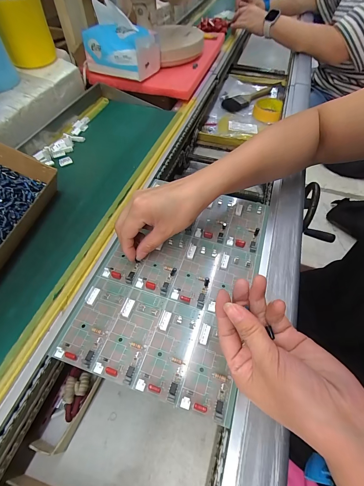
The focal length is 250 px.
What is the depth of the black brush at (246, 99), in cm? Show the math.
Edges: (221, 105), (269, 93)
Actual size across the view: about 14.8 cm
Size in the image = sqrt((269 - 221)^2 + (105 - 93)^2) = 49 px
Depth = focal length * actual size / size in the image = 250 * 14.8 / 49 = 75.5 cm
